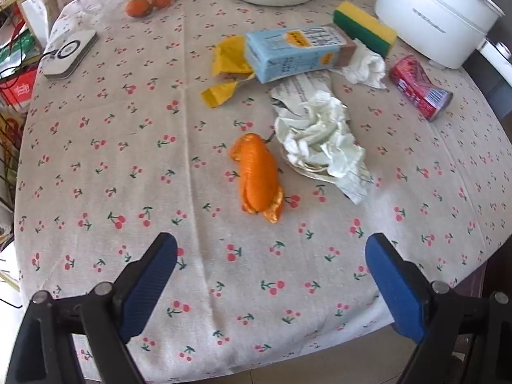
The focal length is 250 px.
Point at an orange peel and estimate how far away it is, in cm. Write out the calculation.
Pixel: (259, 177)
Endpoints: (248, 133), (267, 220)
Apparent span = √((267 − 248)² + (220 − 133)²) = 89 px
True span ≈ 7.2 cm
Distance = focal length × true span / apparent span = 250 × 7.2 / 89 = 20.2 cm
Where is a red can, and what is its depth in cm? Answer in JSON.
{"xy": [420, 85], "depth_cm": 25.4}
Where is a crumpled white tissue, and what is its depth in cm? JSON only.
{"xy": [318, 140], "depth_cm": 20.1}
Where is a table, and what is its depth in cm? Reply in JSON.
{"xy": [90, 197], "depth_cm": 18.6}
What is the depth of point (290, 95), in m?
0.245
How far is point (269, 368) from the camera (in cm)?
38.4
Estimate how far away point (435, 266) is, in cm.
18.6
